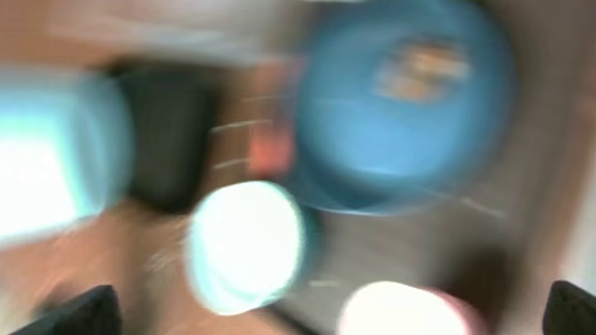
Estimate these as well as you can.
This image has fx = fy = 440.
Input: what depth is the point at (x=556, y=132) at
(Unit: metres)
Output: 0.316 m
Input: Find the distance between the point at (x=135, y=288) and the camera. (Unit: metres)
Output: 0.585 m
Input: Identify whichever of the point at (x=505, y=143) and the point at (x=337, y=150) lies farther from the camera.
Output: the point at (x=337, y=150)
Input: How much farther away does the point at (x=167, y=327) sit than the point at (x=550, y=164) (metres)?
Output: 0.221 m
